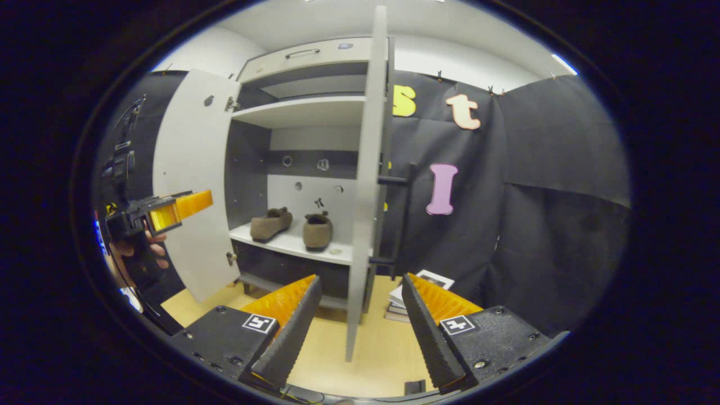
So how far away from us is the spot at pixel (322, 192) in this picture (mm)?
705mm
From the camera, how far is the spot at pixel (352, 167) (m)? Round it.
0.67m
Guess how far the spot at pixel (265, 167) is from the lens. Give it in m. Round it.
0.70m
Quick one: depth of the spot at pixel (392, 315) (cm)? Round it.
53cm
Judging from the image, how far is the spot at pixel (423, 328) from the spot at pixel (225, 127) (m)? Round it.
0.67m
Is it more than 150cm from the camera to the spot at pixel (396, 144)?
nope
